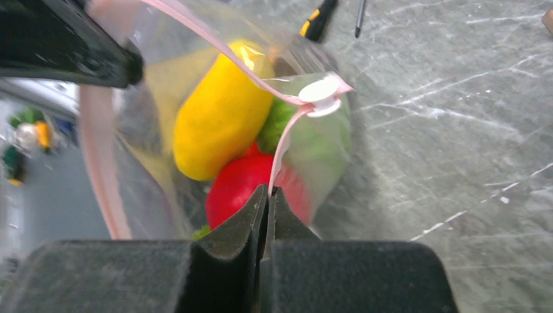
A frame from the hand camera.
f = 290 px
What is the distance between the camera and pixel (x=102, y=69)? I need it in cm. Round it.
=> 11 cm
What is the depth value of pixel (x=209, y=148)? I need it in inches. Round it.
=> 9 in
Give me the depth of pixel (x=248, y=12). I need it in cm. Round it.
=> 53 cm
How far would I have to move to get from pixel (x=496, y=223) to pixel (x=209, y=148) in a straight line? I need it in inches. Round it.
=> 12 in
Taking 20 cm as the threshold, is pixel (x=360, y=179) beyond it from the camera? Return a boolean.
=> true
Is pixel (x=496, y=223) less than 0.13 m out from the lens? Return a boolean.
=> false
